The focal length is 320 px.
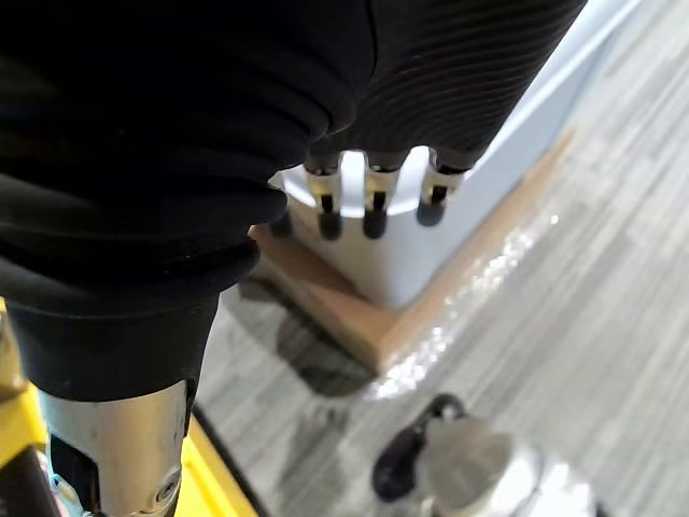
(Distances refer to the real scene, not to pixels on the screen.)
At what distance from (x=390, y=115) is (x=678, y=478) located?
0.704 m

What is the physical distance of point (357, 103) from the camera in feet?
0.264

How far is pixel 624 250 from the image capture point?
590 millimetres

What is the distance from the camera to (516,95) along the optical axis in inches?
3.03

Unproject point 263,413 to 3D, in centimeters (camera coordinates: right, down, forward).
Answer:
(-13.0, 24.9, 57.3)

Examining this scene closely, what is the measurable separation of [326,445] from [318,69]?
584 mm

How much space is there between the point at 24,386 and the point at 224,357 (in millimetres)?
283

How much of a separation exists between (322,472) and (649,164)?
0.854 m

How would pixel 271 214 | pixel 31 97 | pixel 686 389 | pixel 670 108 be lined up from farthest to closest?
pixel 670 108 > pixel 686 389 > pixel 271 214 > pixel 31 97

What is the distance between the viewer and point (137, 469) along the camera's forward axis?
2.92 inches

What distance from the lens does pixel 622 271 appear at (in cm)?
57.7

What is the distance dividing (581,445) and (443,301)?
0.299 meters

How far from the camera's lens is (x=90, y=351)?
0.198 feet

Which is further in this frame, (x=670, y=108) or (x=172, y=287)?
(x=670, y=108)

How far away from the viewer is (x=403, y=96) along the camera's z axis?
7.8 centimetres

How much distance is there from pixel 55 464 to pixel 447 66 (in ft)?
0.401

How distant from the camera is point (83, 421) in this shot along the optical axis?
6.7cm

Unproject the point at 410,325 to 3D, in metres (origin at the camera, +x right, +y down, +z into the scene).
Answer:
(0.117, 0.086, 0.516)

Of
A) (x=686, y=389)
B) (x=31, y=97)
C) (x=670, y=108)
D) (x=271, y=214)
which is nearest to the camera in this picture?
(x=31, y=97)

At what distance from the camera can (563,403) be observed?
1.714 feet

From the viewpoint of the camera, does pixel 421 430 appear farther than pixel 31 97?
Yes

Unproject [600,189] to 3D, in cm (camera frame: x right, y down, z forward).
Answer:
(52.1, -16.4, 64.1)

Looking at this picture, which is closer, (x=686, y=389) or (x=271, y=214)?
(x=271, y=214)
